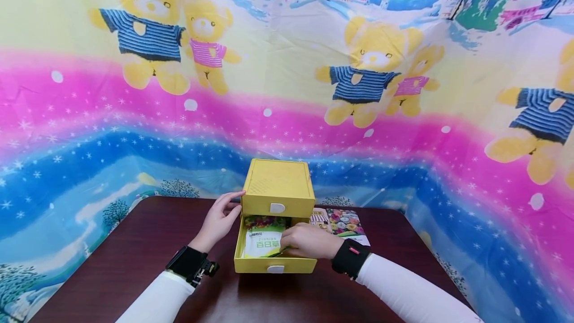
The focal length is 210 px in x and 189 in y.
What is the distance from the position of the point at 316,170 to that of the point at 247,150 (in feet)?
0.868

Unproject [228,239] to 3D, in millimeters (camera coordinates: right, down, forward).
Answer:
(-166, 244, 600)

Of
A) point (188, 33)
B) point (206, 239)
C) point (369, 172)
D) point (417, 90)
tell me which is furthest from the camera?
point (369, 172)

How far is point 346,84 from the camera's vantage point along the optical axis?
59.4cm

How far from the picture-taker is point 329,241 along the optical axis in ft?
1.488

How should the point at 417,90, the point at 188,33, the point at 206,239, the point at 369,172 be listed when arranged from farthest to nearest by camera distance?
the point at 369,172
the point at 417,90
the point at 188,33
the point at 206,239

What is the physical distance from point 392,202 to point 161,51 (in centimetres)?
99.4

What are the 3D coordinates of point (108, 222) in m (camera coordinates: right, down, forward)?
(-0.538, 0.203, 0.639)

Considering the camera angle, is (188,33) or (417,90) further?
(417,90)

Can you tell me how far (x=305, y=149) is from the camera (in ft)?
2.422

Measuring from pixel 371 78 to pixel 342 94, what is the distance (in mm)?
88

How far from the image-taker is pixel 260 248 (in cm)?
53.5

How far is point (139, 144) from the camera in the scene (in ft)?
2.279

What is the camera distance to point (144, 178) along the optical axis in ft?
2.511

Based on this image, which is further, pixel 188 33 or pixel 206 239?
pixel 188 33

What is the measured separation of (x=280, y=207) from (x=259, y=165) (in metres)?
0.182

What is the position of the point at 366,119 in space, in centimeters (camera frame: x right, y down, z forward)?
(25.7, -15.0, 68.3)

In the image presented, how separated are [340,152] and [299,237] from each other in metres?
0.409

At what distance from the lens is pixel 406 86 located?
64.8cm

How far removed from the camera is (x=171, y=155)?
2.293ft

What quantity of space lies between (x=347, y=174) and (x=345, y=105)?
30.0cm

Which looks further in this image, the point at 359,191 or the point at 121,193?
the point at 359,191

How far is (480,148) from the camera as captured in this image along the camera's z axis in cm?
57.7
